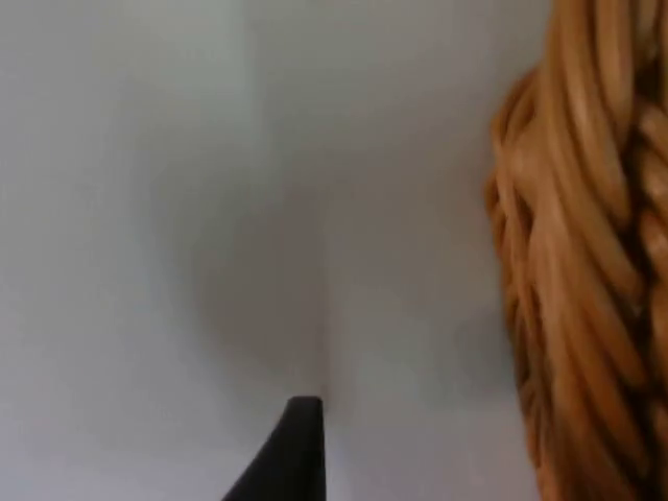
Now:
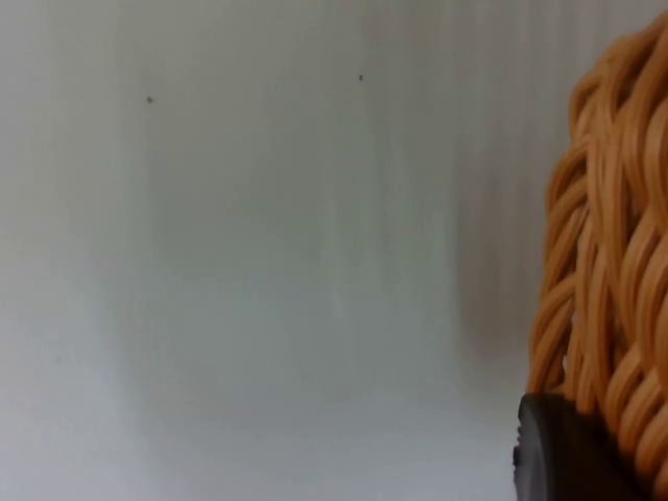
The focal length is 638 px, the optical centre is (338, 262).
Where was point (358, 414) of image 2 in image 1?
out of view
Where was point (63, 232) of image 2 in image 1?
out of view
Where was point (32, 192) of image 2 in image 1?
out of view
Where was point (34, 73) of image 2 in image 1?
out of view
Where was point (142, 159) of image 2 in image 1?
out of view
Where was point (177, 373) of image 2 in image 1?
out of view
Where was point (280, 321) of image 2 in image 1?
out of view
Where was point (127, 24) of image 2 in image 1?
out of view
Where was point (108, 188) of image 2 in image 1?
out of view
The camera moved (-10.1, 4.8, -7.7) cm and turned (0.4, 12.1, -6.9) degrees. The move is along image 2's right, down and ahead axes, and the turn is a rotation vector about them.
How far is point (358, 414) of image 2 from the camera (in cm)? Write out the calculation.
Match in image 1: out of view, so can't triangulate
Depth ~ 20.8 cm
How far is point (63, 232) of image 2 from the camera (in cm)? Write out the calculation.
Match in image 1: out of view, so can't triangulate
Depth ~ 15.2 cm
